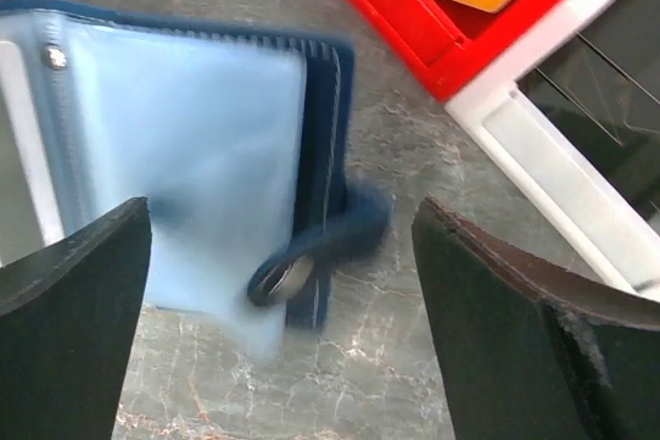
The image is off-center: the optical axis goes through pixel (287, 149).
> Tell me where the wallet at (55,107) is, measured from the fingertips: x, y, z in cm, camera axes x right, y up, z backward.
-5.8, 2.7, 1.6
